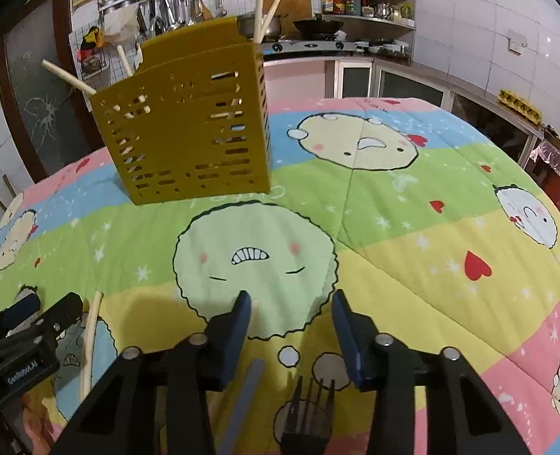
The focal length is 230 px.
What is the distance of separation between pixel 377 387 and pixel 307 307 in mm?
74

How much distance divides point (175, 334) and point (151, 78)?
0.180m

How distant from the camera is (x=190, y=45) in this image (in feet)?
0.546

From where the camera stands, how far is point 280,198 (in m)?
0.198

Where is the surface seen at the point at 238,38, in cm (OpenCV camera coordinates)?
(-4.2, -18.1, 16.8)

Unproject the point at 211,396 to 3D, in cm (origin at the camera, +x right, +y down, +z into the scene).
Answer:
(-3.8, 9.0, 9.8)

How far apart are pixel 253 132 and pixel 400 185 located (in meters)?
0.135

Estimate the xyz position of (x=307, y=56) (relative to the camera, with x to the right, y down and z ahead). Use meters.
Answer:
(0.129, -0.887, 0.969)

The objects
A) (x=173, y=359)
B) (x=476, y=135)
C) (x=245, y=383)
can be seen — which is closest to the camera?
(x=173, y=359)

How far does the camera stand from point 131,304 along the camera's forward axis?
13.6 cm

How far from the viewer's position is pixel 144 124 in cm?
15.7

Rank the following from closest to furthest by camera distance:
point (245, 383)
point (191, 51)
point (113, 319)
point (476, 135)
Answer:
point (245, 383), point (113, 319), point (191, 51), point (476, 135)

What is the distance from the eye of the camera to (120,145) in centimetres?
16.7

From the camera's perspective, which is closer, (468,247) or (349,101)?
(468,247)

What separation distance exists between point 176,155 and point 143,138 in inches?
1.37

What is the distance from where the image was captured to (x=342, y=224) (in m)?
0.170

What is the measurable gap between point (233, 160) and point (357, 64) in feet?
4.581

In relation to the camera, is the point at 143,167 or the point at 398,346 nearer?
the point at 398,346

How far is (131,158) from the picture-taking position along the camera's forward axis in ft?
0.598

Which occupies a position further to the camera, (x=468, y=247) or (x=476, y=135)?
(x=476, y=135)

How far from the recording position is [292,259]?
15.5cm

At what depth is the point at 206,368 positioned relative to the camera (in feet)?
0.216

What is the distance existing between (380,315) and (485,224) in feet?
0.447
